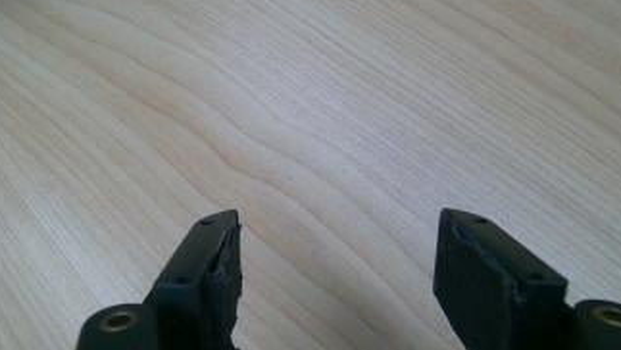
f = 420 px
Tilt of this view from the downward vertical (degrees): 24
